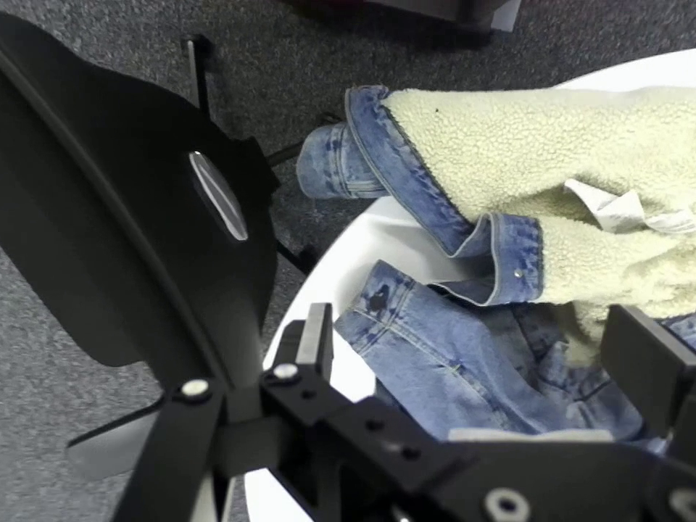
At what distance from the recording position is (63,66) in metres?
0.41

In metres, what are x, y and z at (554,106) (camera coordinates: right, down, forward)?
(0.193, -0.143, 0.453)

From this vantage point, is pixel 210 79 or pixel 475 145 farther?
pixel 210 79

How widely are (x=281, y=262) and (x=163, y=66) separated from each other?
570 millimetres

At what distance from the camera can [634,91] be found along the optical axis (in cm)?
45.1

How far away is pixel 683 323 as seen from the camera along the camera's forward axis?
19.94 inches

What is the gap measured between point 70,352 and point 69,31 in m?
0.93

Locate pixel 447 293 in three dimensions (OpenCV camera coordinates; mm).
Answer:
(114, 37, 559)

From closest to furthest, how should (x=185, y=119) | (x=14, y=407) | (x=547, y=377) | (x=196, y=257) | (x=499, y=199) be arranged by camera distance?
1. (x=196, y=257)
2. (x=499, y=199)
3. (x=547, y=377)
4. (x=185, y=119)
5. (x=14, y=407)

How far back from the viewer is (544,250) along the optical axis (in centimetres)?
45.9

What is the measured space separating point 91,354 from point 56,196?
0.76m

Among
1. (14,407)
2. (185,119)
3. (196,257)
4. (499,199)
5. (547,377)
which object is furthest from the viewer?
(14,407)

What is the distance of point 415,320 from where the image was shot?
540mm

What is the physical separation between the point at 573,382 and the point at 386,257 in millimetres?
263

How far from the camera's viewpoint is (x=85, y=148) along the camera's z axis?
0.35m

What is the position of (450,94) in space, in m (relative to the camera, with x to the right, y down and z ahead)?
(0.101, -0.164, 0.484)

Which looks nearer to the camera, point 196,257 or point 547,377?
point 196,257

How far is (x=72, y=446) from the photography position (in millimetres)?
757

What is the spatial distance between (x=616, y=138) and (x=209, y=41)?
1.05 m

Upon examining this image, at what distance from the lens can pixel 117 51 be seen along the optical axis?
1.24 metres

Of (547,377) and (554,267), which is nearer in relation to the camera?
(554,267)

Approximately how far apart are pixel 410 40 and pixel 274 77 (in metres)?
0.34

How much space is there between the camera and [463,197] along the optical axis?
0.49 metres
